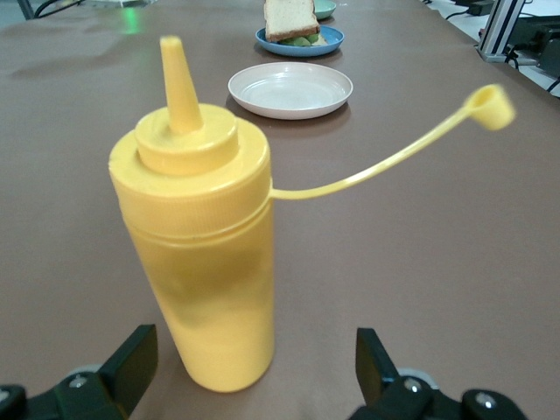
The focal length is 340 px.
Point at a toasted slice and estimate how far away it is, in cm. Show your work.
Position in the image: (290, 17)
Opposite edges: (266, 21), (317, 21)
Size in the image = 317 − 266 = 51 px
Real size ≈ 10.7 cm
Distance from the camera = focal length × real size ÷ size in the image = 340 × 10.7 ÷ 51 = 71.3 cm
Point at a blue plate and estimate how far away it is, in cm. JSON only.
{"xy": [333, 35], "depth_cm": 77.3}
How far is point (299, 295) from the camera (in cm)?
26.9
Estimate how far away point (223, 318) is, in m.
0.162
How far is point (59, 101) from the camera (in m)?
0.543
